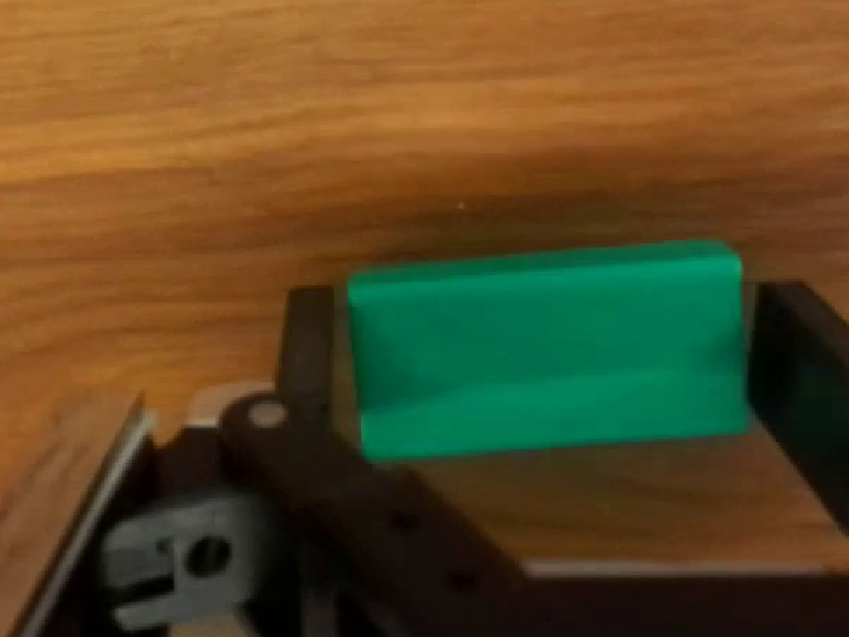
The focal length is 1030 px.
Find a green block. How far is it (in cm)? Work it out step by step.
Location: (543, 350)
Opposite edges: (354, 366), (743, 335)
Span in pixels = sqrt((743 - 354)^2 + (366 - 335)^2) = 390 px
Physical span ≈ 5.9 cm
Depth = focal length * physical span / span in pixels = 1030 * 5.9 / 390 = 15.6 cm
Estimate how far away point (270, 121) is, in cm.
17.4
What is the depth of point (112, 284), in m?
0.19
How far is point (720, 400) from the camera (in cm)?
15.8
